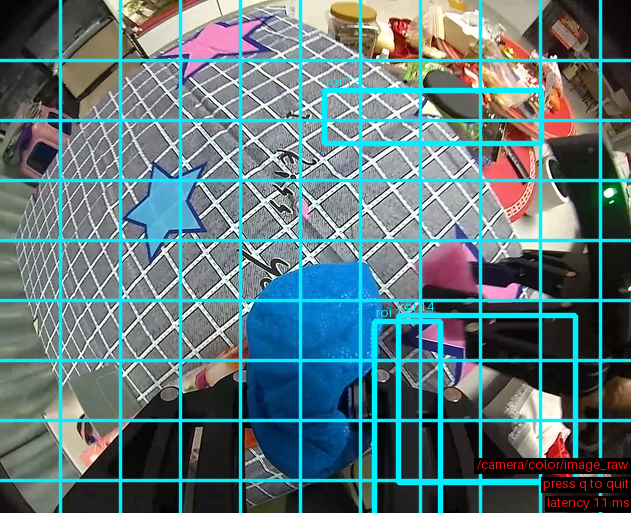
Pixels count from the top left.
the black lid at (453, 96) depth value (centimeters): 25.1
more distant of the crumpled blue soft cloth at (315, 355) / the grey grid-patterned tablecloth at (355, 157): grey grid-patterned tablecloth
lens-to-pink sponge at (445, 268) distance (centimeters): 15.3
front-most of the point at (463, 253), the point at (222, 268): point at (463, 253)
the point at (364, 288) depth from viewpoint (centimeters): 9.1
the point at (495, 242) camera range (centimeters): 24.9
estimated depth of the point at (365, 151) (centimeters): 25.4
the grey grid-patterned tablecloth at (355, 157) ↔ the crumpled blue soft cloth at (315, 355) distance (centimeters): 24.4
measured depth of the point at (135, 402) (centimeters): 22.9
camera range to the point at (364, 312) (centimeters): 8.5
